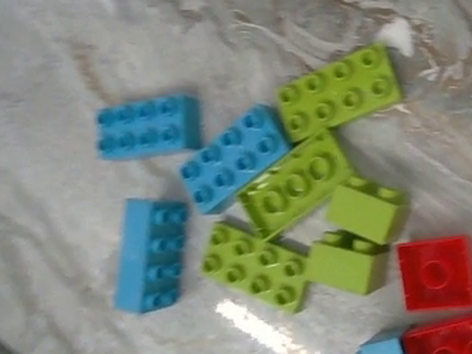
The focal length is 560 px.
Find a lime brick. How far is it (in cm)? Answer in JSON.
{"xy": [355, 87], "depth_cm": 28.4}
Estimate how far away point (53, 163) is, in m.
0.38
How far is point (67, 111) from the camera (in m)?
0.38
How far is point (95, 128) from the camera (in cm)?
36.6
